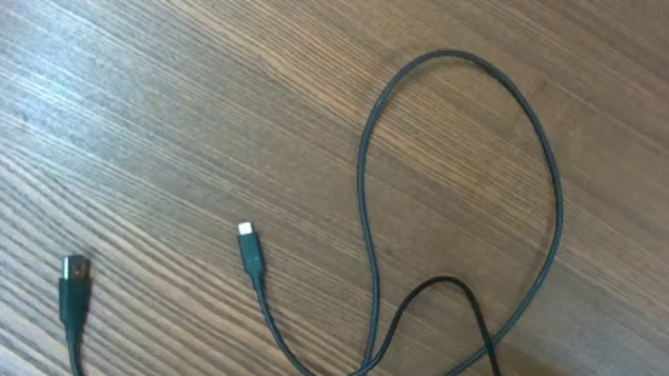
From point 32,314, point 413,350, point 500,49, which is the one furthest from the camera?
point 500,49

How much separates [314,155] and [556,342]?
204 mm

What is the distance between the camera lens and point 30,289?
1.034 ft

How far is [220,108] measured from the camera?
347 mm

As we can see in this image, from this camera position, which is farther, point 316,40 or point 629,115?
point 629,115

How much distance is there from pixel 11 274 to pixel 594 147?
38.1cm

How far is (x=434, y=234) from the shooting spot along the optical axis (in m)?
0.366

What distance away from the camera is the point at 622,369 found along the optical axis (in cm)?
38.4

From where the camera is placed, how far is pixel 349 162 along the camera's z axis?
360 mm

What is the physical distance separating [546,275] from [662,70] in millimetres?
173

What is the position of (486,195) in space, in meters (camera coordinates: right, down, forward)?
(0.100, 0.006, 0.376)

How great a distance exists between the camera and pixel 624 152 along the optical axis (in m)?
0.400

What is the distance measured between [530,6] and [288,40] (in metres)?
0.169

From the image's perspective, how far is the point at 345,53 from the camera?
0.366 meters

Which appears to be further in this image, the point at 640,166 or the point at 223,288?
the point at 640,166

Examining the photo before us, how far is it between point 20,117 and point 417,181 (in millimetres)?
242

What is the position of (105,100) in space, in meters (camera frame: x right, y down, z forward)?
(-0.135, -0.052, 0.334)

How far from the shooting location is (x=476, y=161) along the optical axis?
0.377 metres

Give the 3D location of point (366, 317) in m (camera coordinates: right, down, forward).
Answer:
(0.020, 0.082, 0.352)

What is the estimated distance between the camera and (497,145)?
381 mm

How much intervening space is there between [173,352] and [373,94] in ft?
0.662

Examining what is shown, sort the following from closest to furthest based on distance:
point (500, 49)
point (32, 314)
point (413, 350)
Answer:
point (32, 314), point (413, 350), point (500, 49)

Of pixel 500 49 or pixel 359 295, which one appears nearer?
pixel 359 295
